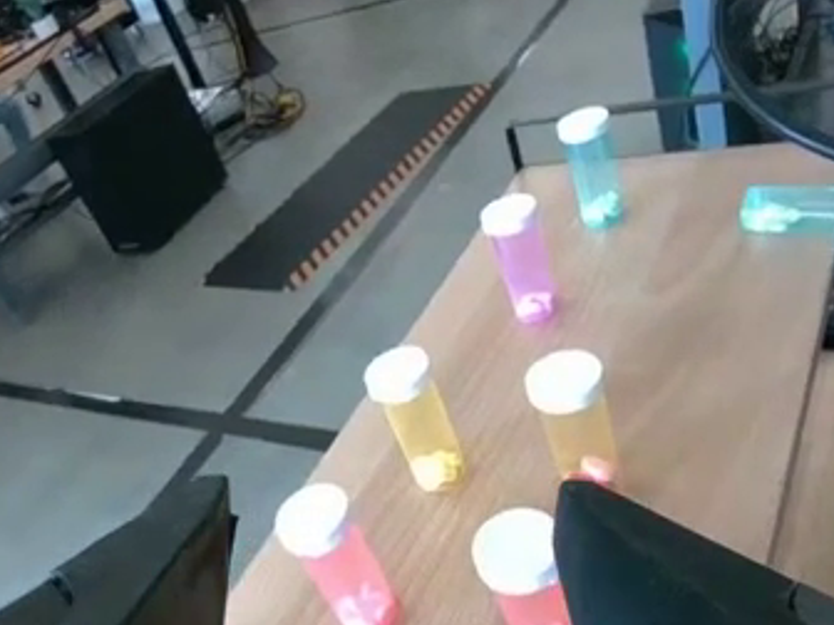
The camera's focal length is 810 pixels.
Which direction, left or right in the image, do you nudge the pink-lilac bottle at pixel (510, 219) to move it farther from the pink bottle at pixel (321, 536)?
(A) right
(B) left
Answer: (A) right
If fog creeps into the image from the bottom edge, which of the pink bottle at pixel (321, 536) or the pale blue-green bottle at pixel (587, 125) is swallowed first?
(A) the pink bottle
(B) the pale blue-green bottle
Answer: (A) the pink bottle
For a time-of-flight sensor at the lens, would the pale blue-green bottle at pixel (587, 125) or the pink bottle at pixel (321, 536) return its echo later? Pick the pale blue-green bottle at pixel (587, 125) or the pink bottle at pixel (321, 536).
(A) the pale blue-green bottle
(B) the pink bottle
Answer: (A) the pale blue-green bottle
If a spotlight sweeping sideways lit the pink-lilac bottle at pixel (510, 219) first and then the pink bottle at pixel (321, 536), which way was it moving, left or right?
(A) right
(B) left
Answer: (B) left
